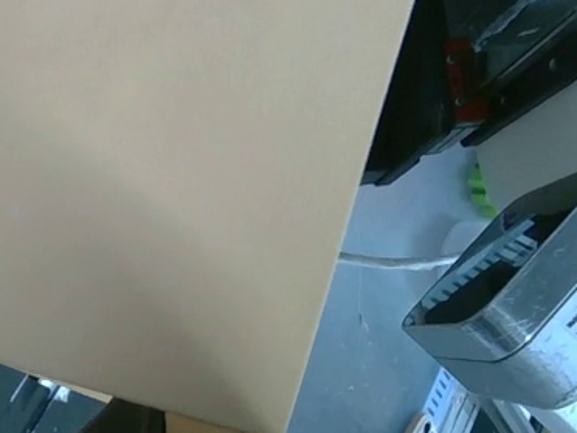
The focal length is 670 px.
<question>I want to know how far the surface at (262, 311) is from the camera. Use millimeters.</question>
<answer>It's roughly 99 mm from the lens.</answer>
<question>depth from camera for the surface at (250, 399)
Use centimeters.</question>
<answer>I'd say 9.8 cm.</answer>
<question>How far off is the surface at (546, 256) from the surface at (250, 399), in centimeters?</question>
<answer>Roughly 6.2 cm.</answer>
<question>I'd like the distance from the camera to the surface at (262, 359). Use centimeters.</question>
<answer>It's roughly 9.9 cm from the lens.</answer>
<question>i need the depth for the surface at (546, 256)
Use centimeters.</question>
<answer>Approximately 12.8 cm.</answer>
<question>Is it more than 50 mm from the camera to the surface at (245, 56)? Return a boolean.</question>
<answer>True</answer>
